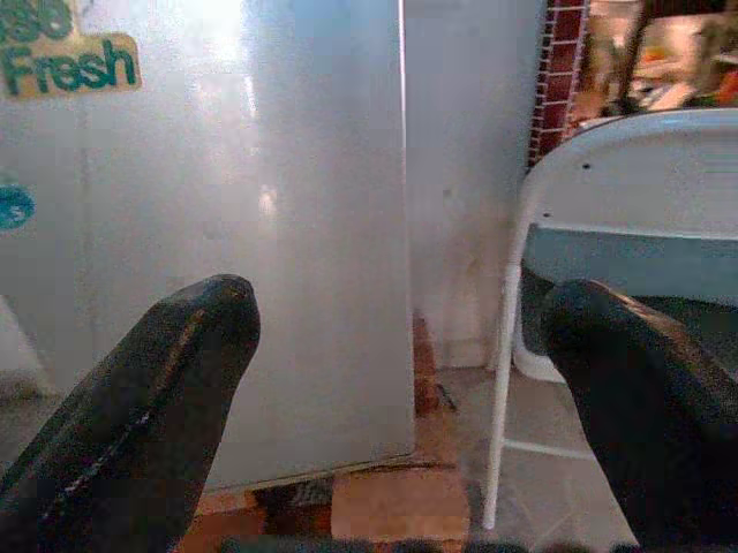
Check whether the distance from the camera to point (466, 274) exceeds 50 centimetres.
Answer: Yep.
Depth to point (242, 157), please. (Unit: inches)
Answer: 17.7
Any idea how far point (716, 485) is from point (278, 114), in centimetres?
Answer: 43.6
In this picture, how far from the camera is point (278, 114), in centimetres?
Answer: 43.6
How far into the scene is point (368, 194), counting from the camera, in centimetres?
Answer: 49.1
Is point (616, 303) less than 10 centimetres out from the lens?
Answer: Yep.
